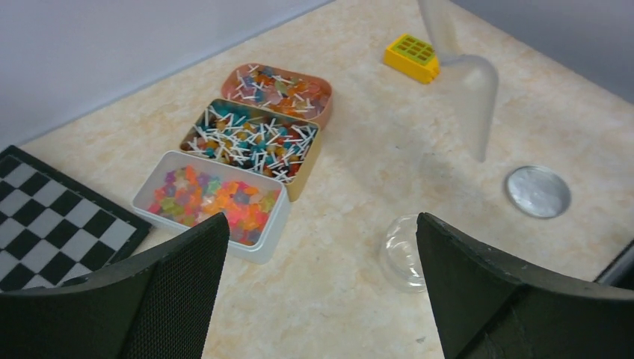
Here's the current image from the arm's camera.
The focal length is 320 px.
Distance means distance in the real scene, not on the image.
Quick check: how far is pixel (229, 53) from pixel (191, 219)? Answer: 15.0 inches
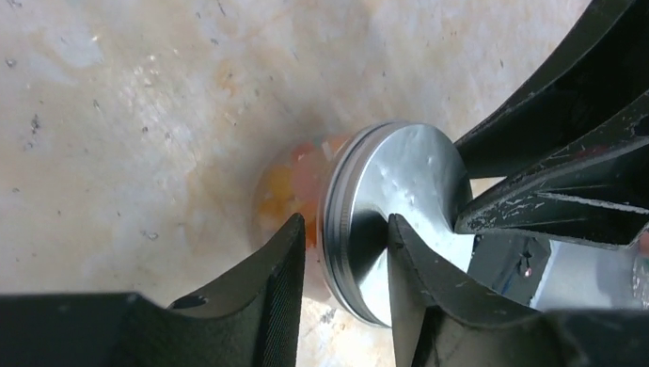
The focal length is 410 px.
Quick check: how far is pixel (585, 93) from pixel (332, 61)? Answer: 4.8 inches
